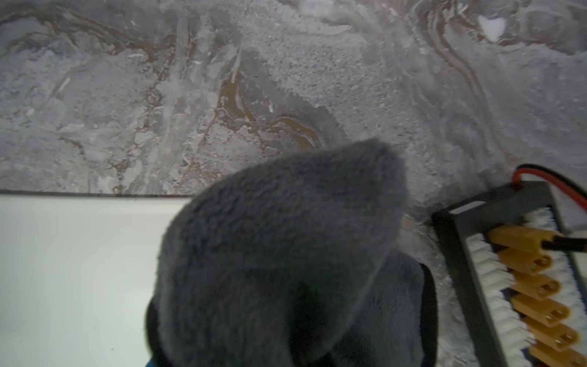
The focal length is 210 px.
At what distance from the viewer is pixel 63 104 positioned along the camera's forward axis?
131mm

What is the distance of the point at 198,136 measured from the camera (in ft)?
0.448

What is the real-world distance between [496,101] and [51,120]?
30.6 centimetres

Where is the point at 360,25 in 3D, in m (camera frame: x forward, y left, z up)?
(0.147, -0.053, 0.105)

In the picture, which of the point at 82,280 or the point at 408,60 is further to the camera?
the point at 408,60

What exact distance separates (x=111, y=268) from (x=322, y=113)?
0.165 meters

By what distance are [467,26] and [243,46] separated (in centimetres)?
16.7

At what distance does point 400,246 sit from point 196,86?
174 millimetres

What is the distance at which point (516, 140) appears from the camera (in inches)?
6.01

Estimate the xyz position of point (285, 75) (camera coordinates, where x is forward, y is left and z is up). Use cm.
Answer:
(14.3, 0.2, 6.8)

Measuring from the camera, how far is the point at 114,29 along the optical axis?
0.136 m

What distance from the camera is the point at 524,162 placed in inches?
5.99

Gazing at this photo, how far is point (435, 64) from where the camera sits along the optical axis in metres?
0.150

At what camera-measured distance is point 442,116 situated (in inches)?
5.86

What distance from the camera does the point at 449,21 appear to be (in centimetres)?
15.2

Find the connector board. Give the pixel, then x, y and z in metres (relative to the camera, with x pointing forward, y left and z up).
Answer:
[525, 286], at (0.127, -0.147, -0.061)
